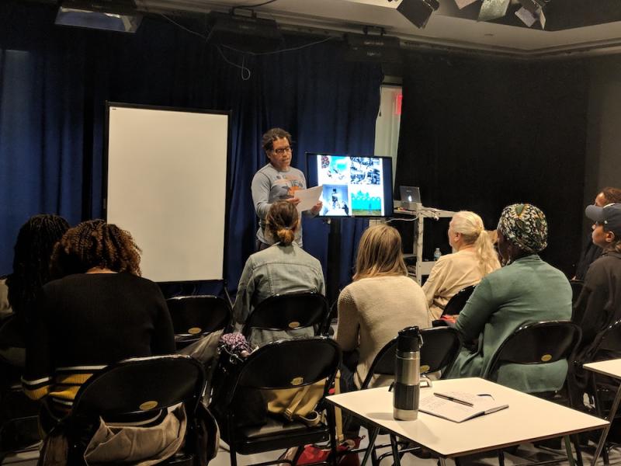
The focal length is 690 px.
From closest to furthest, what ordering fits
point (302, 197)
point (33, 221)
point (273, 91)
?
point (33, 221)
point (302, 197)
point (273, 91)

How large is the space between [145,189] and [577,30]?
13.8 ft

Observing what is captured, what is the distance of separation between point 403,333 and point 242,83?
477cm

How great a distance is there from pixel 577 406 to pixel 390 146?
14.8 ft

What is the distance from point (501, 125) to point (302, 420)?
5.86m

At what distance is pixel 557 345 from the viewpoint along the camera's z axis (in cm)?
294

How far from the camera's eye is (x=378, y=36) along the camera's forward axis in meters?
6.20

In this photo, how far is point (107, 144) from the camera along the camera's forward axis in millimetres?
5391

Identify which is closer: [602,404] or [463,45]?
[602,404]

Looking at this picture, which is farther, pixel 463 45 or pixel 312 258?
pixel 463 45

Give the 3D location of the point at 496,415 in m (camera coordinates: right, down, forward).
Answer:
(0.55, 0.53, 2.02)

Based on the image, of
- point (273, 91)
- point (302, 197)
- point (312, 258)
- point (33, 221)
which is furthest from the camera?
point (273, 91)

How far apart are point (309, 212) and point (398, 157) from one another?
8.17 ft

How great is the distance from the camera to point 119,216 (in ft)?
18.0

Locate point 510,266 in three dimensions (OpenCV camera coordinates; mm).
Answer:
(867, 146, 2988)

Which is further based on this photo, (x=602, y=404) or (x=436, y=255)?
(x=436, y=255)

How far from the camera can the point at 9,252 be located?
219 inches

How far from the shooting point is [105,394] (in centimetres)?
210

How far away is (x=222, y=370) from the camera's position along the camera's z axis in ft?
8.91

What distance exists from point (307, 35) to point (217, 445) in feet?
16.2

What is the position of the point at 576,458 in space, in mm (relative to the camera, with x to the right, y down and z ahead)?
(1277, 1083, 3311)

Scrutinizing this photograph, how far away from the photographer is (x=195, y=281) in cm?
588

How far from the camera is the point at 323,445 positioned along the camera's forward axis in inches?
132
